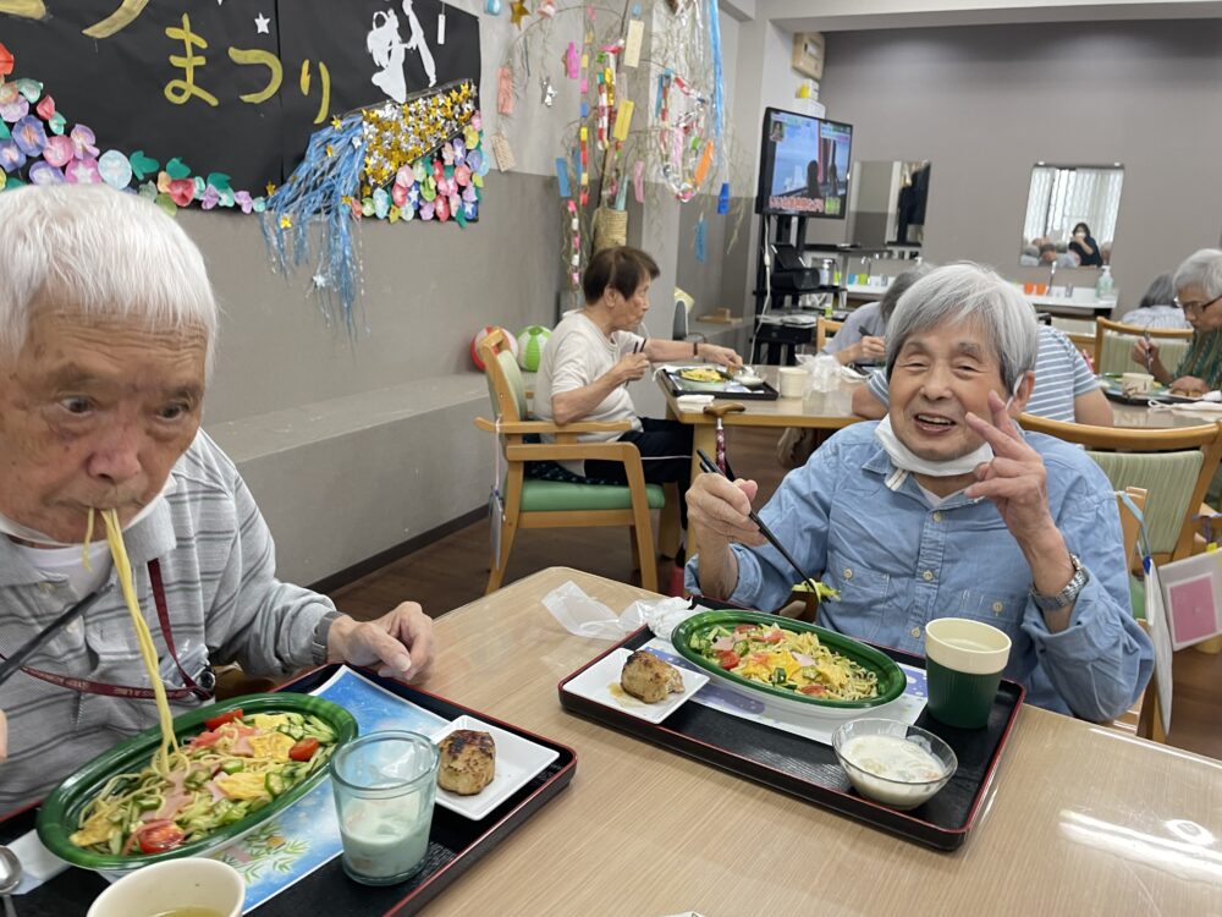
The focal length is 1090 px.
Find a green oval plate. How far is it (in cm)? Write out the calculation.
Location: (141, 756)
Edges: (38, 836), (346, 712)
Span in pixels = sqrt((346 - 38)^2 + (836 - 712)^2) = 332 px
Physical span: about 23.6 cm
Depth = focal length * physical span / span in pixels = 1090 * 23.6 / 332 = 77.5 cm
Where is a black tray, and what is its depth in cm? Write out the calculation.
Location: (819, 761)
Edges: (562, 706), (987, 783)
Span in pixels = sqrt((987 - 562)^2 + (783 - 706)^2) = 432 px
Physical span: about 34.0 cm
Depth = focal length * physical span / span in pixels = 1090 * 34.0 / 432 = 85.8 cm
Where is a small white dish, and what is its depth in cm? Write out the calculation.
Location: (623, 701)
Edges: (566, 684), (694, 693)
Span in pixels = sqrt((694 - 566)^2 + (693 - 684)^2) = 128 px
Physical span: about 11.0 cm
Depth = focal length * physical span / span in pixels = 1090 * 11.0 / 128 = 93.7 cm
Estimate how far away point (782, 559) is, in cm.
122.5
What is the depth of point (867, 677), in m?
0.969
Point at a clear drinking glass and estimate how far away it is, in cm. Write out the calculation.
Location: (385, 803)
Edges: (378, 884), (391, 731)
Span in pixels = sqrt((391 - 378)^2 + (884 - 731)^2) = 154 px
Physical span: about 10.1 cm
Depth = focal length * physical span / span in pixels = 1090 * 10.1 / 154 = 71.5 cm
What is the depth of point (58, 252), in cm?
74.1
